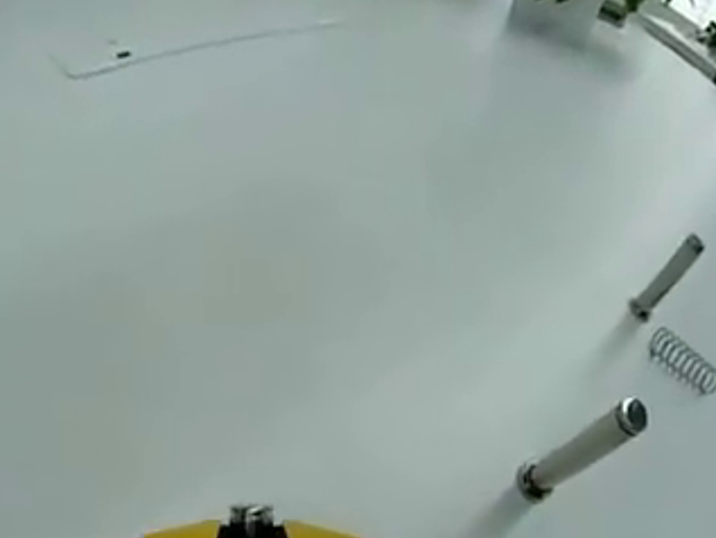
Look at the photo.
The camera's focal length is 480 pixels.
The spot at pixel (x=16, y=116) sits 242 millimeters from the camera.
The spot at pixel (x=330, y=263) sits 213 millimeters from the camera.
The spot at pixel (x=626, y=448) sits 187 millimeters from the camera.
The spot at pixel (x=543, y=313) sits 228 millimeters from the camera.
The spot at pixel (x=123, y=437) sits 138 millimeters from the camera.
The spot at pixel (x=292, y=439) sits 155 millimeters from the camera.
